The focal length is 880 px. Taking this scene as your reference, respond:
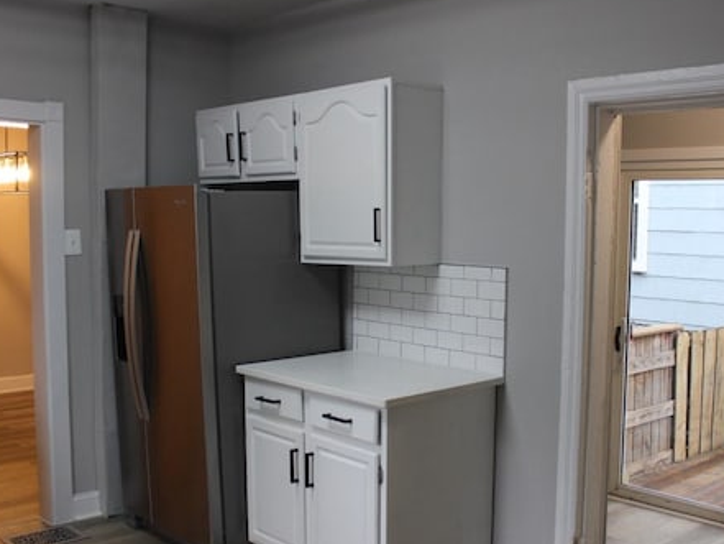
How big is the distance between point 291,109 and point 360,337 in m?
1.07

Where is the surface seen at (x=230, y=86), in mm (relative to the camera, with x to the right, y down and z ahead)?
(-703, -998, 4826)

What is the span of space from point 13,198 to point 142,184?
3138 mm

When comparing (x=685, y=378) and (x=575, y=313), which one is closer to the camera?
(x=575, y=313)

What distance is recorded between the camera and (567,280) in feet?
10.4

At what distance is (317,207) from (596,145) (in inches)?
47.5

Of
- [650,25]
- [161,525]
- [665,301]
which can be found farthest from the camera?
[665,301]

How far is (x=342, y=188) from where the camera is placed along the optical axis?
360cm

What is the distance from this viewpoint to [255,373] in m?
3.62

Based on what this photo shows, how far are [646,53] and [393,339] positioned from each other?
1646 millimetres

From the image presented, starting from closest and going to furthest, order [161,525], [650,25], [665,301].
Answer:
1. [650,25]
2. [161,525]
3. [665,301]

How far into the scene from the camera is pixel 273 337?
3.86 metres

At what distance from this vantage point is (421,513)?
126 inches

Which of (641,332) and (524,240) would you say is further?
(641,332)

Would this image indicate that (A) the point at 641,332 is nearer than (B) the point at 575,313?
No

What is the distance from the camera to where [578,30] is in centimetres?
311

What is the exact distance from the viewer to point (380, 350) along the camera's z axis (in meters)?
3.97

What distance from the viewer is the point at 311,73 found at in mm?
4287

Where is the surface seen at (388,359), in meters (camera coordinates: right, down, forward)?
(0.12, 0.38, 3.87)

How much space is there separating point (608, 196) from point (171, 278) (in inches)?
72.2

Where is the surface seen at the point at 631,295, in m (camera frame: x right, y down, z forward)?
(1.42, 0.12, 4.56)

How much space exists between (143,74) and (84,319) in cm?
122

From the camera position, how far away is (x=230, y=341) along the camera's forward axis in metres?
3.73
